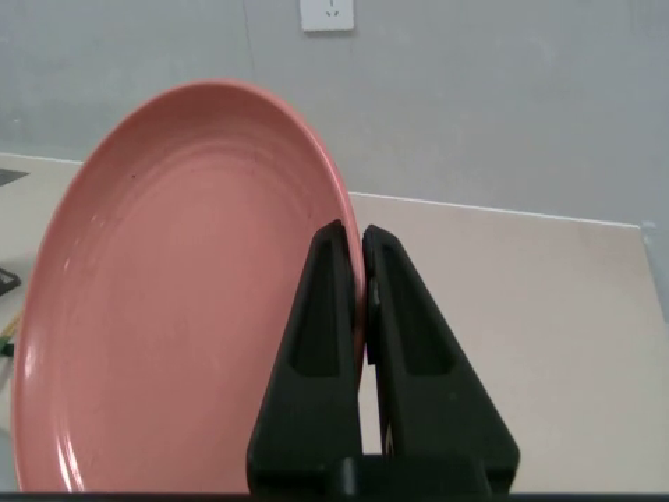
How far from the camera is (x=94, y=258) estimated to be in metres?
0.181

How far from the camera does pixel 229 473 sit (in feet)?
0.449

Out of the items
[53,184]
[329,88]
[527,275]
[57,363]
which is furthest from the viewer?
[53,184]

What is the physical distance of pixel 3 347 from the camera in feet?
1.679

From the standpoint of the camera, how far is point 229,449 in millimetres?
140

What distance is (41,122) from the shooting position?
3.579 ft

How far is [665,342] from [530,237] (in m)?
0.222

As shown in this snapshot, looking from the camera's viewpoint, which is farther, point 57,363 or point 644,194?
point 644,194

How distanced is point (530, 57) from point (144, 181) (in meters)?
0.582

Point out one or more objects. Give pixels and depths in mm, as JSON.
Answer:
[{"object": "plate", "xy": [174, 279], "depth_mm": 165}]

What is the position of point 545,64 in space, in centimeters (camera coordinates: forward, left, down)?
(59.5, -27.4, -24.3)

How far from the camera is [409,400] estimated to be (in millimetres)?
74

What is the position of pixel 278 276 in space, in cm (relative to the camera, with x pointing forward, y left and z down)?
(14.2, 1.8, 0.8)

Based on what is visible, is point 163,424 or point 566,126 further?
point 566,126

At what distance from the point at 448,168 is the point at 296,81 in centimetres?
28.6

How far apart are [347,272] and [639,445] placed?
1.300 feet

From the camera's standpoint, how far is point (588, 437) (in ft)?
1.257

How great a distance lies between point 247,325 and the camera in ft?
0.480
